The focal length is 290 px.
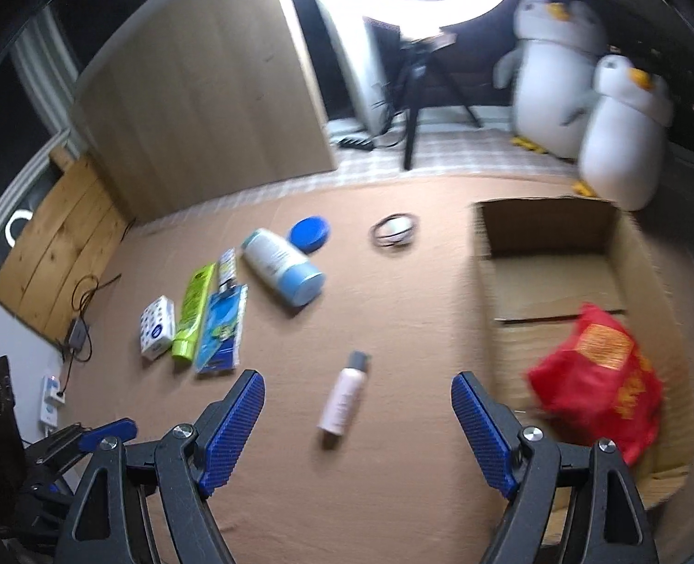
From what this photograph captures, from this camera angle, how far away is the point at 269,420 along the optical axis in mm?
230

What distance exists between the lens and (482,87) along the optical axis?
1.262ft

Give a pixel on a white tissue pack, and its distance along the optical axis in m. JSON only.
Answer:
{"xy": [157, 333], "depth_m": 0.301}

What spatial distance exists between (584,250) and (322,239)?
11.70 inches

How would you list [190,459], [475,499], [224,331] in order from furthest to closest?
[224,331], [475,499], [190,459]

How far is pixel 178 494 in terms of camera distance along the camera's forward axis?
0.045m

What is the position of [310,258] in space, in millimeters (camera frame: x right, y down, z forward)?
(-42, -27, 328)

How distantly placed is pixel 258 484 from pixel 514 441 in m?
0.226

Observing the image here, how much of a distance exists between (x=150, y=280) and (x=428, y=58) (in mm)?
565

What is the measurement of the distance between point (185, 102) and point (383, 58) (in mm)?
341

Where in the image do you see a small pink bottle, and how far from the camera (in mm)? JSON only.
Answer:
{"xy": [344, 393], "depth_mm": 211}

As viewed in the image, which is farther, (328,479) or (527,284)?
(527,284)

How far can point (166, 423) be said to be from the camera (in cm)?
25.5

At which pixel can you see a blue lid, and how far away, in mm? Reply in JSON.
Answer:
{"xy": [309, 233], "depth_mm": 337}

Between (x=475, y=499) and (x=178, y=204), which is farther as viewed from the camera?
(x=178, y=204)

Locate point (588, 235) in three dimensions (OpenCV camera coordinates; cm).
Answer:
(24.7, -5.3, 21.3)

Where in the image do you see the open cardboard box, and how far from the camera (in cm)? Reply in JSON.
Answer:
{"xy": [547, 228], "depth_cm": 22.2}

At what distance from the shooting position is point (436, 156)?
15.24 inches

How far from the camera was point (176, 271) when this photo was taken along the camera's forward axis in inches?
16.12

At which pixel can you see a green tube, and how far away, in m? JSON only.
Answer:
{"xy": [193, 309], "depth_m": 0.324}

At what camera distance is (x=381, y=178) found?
385mm

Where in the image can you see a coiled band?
(395, 228)

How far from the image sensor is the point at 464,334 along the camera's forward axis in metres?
0.226
